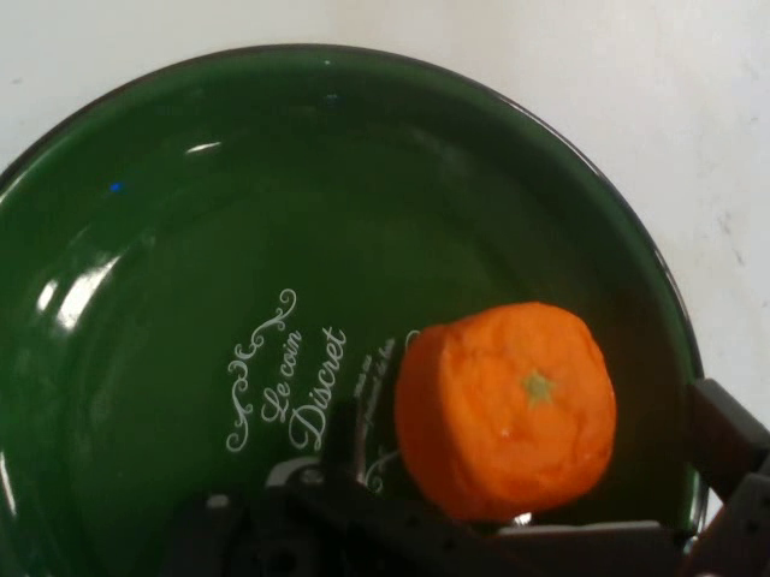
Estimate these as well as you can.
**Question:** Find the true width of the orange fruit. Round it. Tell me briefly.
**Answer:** Probably around 0.07 metres.

